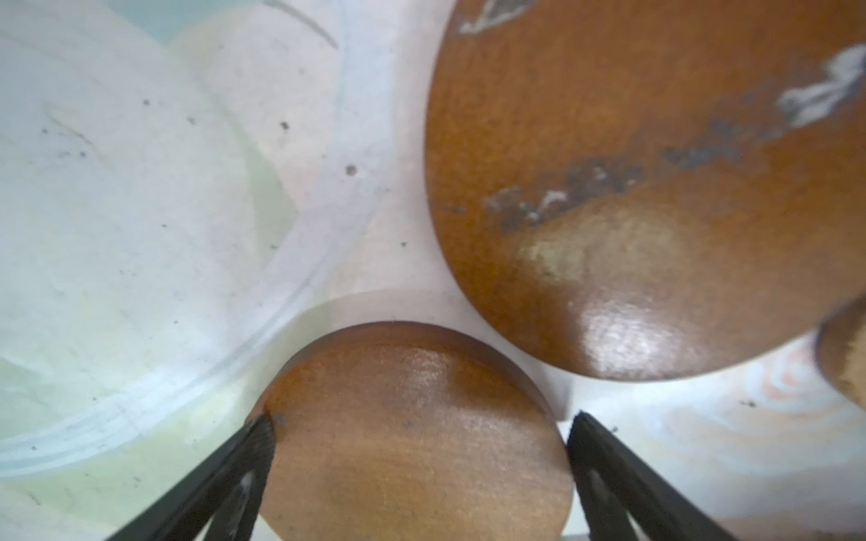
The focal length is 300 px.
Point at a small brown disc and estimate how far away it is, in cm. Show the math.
Pixel: (416, 449)
Edges: (274, 431), (558, 431)
Size in pixels = 558 - 274 = 284 px
Real size ≈ 8.5 cm
Distance from the camera = focal length * real size / size in pixels = 300 * 8.5 / 284 = 9.0 cm
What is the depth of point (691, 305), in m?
0.075
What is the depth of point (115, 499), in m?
0.132
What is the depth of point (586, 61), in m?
0.061
